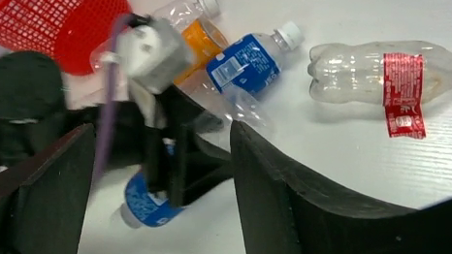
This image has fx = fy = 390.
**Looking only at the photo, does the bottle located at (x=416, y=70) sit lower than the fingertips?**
No.

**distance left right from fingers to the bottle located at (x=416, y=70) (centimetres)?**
21.8cm right.

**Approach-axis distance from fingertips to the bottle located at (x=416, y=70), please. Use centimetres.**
14.1cm.

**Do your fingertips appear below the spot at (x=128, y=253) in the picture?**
No.

